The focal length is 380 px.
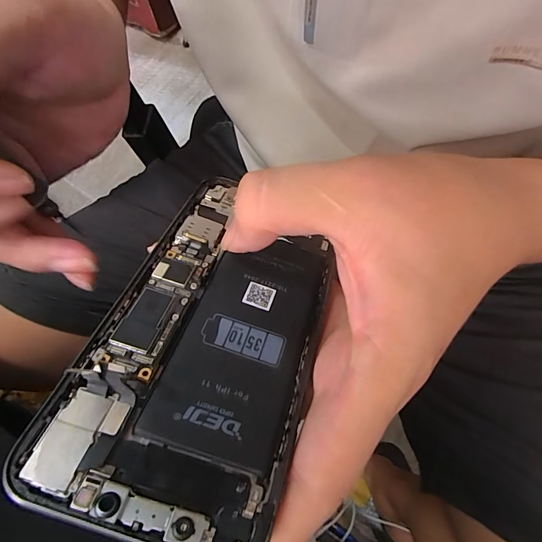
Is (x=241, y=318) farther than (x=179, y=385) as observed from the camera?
Yes

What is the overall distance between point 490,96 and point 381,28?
2.52 inches

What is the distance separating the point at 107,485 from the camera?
104mm

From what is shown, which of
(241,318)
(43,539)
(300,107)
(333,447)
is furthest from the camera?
(43,539)

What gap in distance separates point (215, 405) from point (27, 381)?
387mm

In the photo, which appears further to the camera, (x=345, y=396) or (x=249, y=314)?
(x=249, y=314)

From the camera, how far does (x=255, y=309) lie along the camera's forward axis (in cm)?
14.9

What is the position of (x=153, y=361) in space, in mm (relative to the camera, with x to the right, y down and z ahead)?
(-40, 31, 129)

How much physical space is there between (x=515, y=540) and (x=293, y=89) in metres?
0.371

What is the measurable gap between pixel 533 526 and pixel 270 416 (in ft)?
0.958

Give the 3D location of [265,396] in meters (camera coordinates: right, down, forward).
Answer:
(-0.002, 0.043, 0.127)

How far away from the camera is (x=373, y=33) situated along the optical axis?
191mm

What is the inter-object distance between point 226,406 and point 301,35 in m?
0.198

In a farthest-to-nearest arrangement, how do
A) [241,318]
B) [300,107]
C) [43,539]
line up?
1. [43,539]
2. [300,107]
3. [241,318]

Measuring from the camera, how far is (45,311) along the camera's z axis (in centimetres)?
36.6

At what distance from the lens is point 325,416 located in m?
0.116

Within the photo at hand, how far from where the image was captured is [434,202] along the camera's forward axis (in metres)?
0.120

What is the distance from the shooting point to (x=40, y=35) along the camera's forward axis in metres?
0.142

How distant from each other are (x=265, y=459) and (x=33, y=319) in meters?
0.337

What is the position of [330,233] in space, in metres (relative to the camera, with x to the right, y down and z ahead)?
(0.020, -0.012, 0.124)

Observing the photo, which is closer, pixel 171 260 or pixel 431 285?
pixel 431 285

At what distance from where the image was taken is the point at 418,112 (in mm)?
206

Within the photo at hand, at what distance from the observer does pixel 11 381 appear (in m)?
0.407
